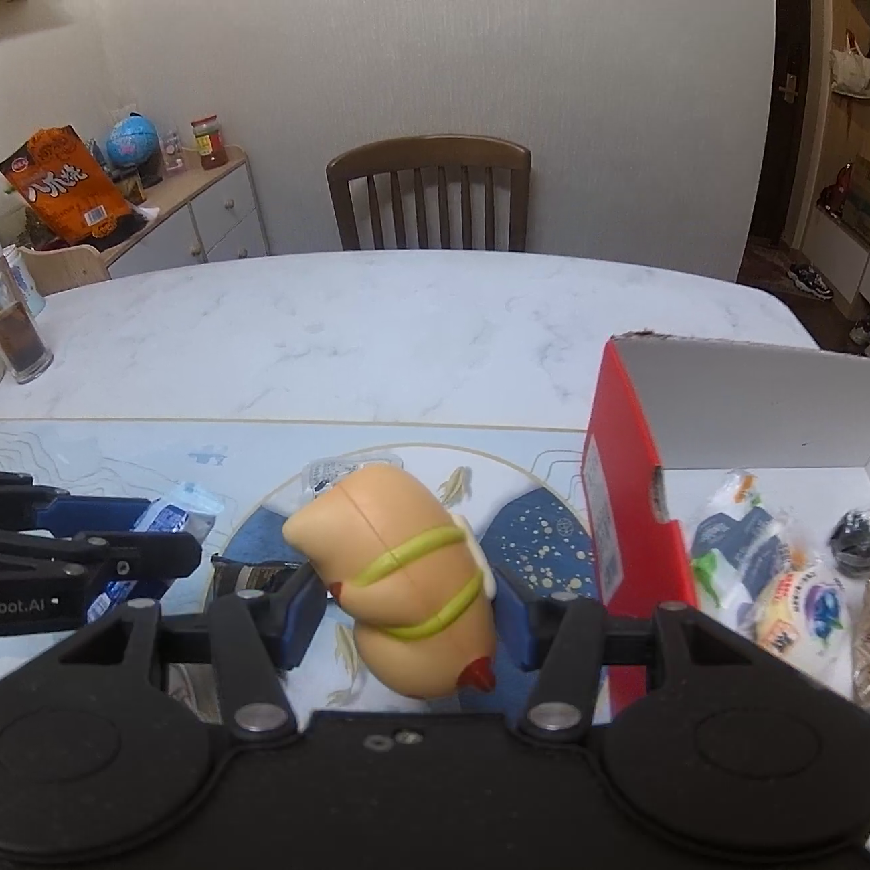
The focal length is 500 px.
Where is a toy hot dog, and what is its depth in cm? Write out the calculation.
Position in the image: (385, 548)
Opposite edges: (354, 624), (470, 549)
Size in pixels = √((470 − 354)² + (624 − 549)²) = 138 px
Real size ≈ 3.5 cm
Distance = focal length × real size ÷ size in pixels = 500 × 3.5 ÷ 138 = 12.7 cm
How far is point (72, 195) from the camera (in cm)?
58.4
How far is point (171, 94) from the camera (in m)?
0.89
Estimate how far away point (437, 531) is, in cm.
12.2
